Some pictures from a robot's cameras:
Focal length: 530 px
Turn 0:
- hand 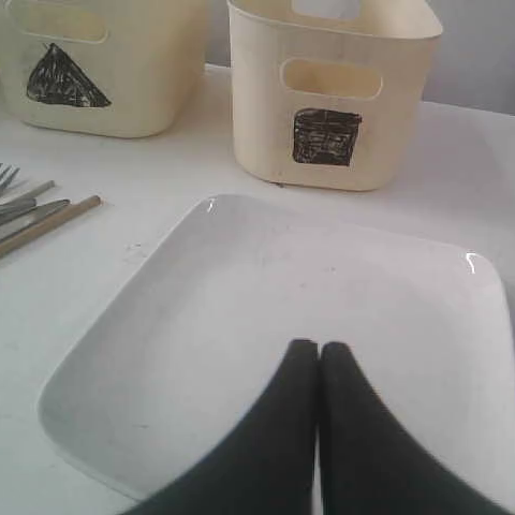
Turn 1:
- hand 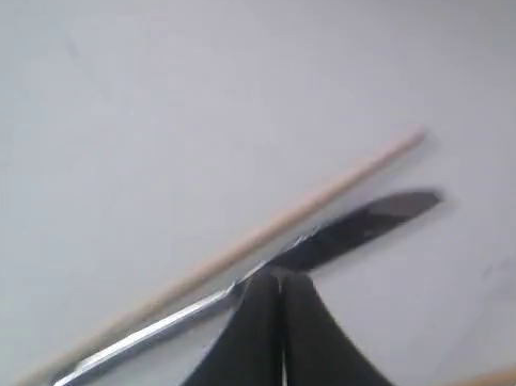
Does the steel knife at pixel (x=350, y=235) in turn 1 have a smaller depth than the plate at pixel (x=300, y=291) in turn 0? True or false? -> true
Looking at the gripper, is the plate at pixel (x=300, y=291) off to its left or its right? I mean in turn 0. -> left
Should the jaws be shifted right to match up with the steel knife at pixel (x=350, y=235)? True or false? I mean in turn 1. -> true
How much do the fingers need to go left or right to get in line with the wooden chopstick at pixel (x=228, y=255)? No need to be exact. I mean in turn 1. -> 2 cm left
